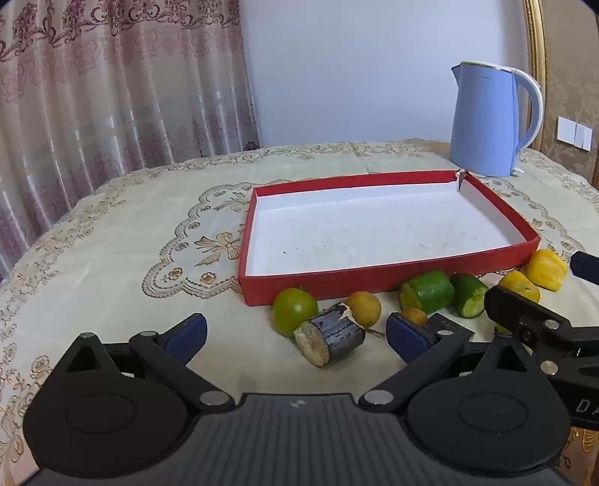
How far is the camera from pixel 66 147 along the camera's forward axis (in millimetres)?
607

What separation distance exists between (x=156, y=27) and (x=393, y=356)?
1.14 metres

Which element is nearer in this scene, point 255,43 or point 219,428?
point 219,428

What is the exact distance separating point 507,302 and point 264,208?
316mm

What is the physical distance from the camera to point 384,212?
13.48 inches

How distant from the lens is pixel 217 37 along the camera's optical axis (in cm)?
95.6

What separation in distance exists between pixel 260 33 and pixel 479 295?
1.36 metres

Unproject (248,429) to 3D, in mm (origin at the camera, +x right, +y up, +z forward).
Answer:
(-10, -38, 49)

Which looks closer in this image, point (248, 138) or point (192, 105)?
point (192, 105)

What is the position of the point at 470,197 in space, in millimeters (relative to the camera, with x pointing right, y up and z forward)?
(251, 74, 348)

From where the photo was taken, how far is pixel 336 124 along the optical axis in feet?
3.83

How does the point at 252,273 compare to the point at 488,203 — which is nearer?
the point at 252,273

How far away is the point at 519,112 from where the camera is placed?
375 mm

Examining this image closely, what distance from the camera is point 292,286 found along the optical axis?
0.22 m

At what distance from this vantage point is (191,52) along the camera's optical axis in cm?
89.8

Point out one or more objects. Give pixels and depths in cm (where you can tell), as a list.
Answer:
- lace tablecloth [150, 232]
- small yellow fruit [363, 307]: 19.4 cm
- dark sugarcane stub [331, 338]: 16.7 cm
- blue electric kettle [490, 120]: 39.5 cm
- white floor [337, 240]: 30.3 cm
- green round fruit [294, 308]: 19.4 cm

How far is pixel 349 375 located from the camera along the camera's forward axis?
0.17m

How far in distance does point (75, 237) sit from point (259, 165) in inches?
15.30
